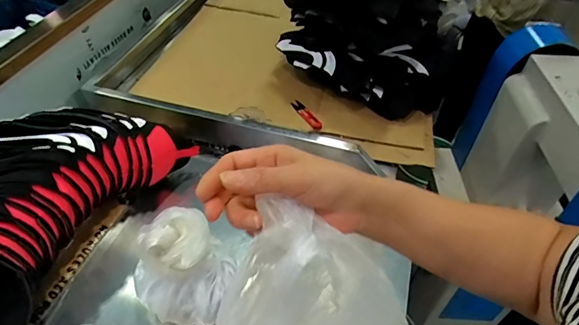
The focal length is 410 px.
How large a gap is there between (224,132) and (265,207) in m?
0.519

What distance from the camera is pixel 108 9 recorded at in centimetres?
95.3

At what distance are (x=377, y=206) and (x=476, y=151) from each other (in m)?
0.635

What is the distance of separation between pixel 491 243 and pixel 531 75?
497 millimetres

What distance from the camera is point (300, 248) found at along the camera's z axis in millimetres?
275

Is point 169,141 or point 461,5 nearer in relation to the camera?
point 169,141

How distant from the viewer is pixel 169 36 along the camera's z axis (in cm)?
111.8

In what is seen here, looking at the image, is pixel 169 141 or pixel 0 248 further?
pixel 169 141

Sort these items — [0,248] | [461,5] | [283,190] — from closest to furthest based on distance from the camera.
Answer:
1. [283,190]
2. [0,248]
3. [461,5]

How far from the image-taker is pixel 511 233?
0.360 meters

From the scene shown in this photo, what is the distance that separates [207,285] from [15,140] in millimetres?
377

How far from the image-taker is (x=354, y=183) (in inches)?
12.34

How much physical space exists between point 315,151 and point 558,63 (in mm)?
437

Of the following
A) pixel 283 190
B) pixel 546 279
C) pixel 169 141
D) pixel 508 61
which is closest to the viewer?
pixel 283 190

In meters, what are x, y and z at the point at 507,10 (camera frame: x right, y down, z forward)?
(0.655, -0.457, 1.223)

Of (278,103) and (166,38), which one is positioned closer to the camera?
(278,103)

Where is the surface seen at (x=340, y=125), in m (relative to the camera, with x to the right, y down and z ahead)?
(0.109, -0.079, 0.866)

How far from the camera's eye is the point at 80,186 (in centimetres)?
62.9

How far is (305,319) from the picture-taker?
1.121 feet

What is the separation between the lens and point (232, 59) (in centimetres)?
106.0

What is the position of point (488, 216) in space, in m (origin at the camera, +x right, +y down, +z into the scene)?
(0.175, 0.047, 0.357)

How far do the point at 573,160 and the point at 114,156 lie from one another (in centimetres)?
71.3

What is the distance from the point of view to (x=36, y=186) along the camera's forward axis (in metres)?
0.587
